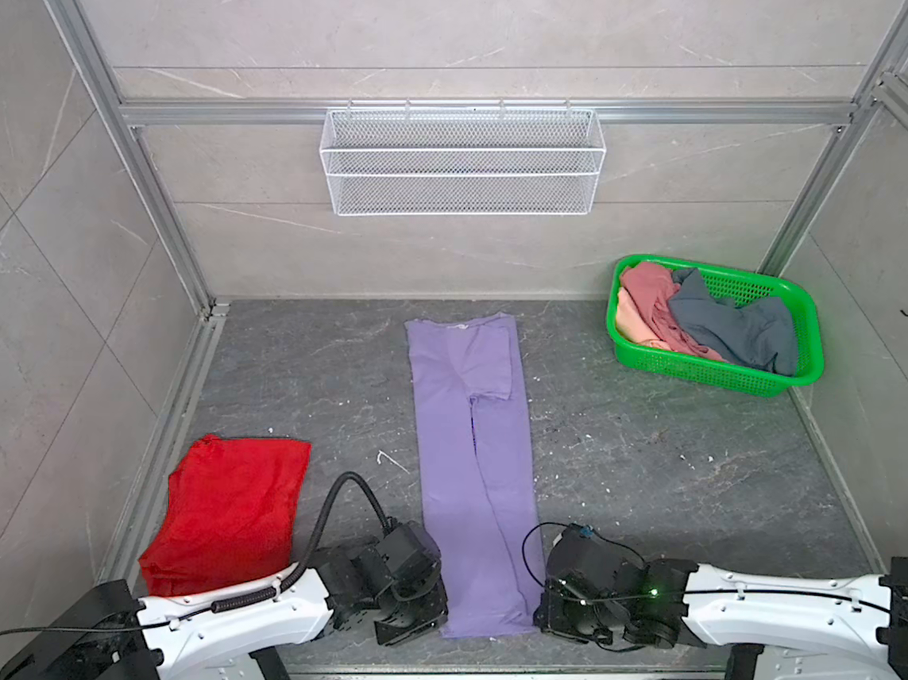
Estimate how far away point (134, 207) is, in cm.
103.5
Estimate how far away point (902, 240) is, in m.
0.870
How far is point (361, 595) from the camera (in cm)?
60.3
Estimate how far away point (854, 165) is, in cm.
98.8
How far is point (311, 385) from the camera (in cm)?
109.3
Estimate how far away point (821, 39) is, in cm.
86.3
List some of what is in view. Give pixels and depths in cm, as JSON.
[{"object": "pink t shirt", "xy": [645, 316], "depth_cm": 105.9}, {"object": "dark grey t shirt", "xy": [761, 328], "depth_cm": 109.0}, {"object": "white wire mesh shelf", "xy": [374, 168], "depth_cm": 89.5}, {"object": "green plastic basket", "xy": [701, 325], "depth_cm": 105.8}]
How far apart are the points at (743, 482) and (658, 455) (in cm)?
14.1
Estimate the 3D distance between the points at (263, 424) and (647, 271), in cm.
77.6
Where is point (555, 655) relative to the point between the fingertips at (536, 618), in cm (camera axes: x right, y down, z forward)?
2.3, 4.0, -2.3
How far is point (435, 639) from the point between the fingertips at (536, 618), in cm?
14.6
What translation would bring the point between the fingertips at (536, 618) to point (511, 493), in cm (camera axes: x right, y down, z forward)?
-2.3, -14.7, 12.1
